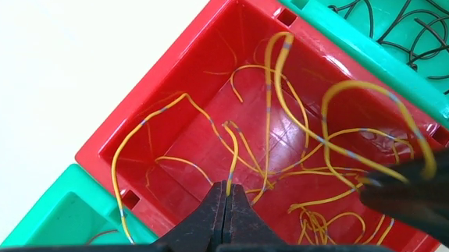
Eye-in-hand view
Input: Relative to my fingertips, how far to the side is the green plastic bin at (x=76, y=209)? Give it in millimetres.
Output: Roughly 79mm left.
Input: would 200mm of forward travel leave the gripper short of the red plastic bin at (x=227, y=36)
Write 1 for yes and 0 for no.
Output: 0
Input: pointing line of jaws within 50mm of the red plastic bin at (x=227, y=36)
Write 1 for yes and 0 for no.
Output: 1
Input: How far from the camera would you say the green plastic bin at (x=76, y=209) is? Give it in millimetres.
Output: Roughly 156mm from the viewpoint.
